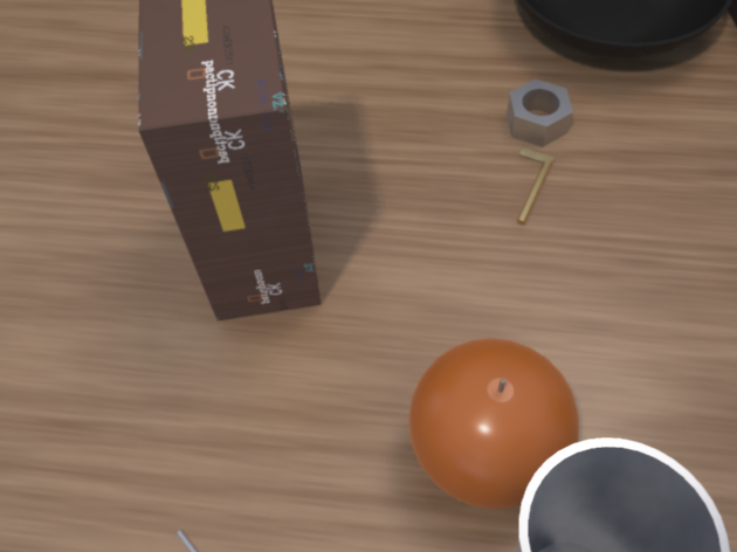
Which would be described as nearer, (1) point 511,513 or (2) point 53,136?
(1) point 511,513

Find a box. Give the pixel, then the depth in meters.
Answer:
(226, 140), 0.338 meters

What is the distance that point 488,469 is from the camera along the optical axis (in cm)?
34.6

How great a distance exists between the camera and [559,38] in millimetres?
539

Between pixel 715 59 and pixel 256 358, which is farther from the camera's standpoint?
pixel 715 59

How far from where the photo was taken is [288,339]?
455 mm

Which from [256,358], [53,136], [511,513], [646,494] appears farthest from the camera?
[53,136]

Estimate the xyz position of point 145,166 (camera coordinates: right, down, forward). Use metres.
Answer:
(-0.152, -0.074, 0.531)

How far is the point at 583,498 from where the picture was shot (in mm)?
342

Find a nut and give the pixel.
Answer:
[539,102]

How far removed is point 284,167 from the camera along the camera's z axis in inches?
14.12

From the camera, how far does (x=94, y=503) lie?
0.408 meters

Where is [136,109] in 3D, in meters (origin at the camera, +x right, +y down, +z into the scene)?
(-0.167, -0.120, 0.560)

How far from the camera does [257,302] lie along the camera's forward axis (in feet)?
1.485

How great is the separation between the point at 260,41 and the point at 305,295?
0.515ft

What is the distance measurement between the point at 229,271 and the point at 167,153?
0.322 ft

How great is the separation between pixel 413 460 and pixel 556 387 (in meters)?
0.095

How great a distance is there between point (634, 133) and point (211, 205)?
0.307 meters

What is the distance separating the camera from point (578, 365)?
0.439m

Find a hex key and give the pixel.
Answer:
(537,183)
